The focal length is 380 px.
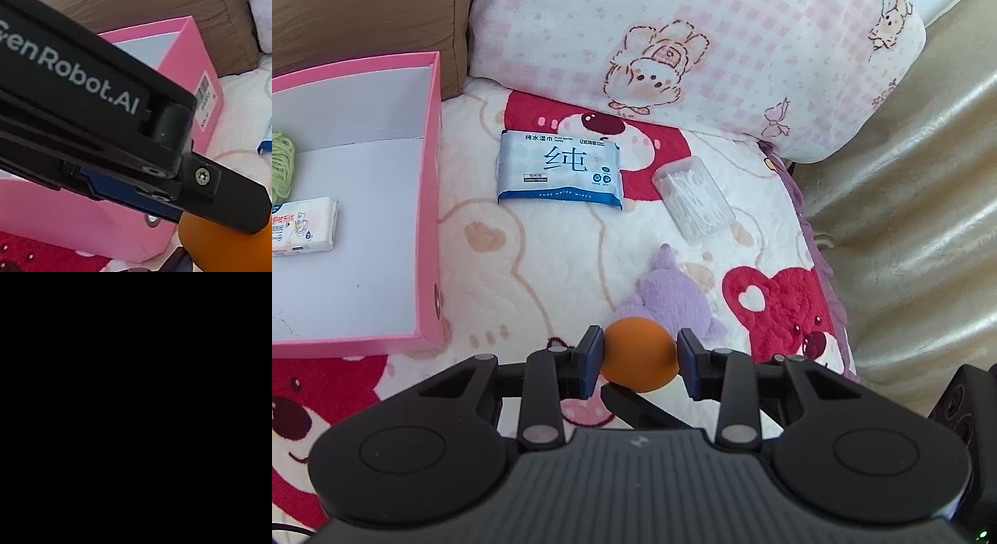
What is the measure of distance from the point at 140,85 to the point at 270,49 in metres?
0.389

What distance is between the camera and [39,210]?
12.22 inches

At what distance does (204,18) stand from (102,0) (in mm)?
126

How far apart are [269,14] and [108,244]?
28.5 cm

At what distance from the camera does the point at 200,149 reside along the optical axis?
360mm

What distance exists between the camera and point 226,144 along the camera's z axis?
36.6 cm

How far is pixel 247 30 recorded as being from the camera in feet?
1.403

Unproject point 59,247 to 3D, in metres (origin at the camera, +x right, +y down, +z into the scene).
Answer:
(-0.081, 0.108, 0.371)

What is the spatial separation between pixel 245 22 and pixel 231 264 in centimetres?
35.8

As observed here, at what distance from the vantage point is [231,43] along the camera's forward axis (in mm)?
425

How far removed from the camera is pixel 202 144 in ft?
1.201

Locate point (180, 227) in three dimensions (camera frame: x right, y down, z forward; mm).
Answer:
(16, 35, 144)

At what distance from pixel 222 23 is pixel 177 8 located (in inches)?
2.11

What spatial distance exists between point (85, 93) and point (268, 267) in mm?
99

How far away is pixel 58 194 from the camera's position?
0.870 feet

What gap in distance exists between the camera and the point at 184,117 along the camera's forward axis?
83 millimetres

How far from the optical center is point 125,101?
76 millimetres

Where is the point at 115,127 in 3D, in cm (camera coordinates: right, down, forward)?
(-0.4, -0.2, 7.5)
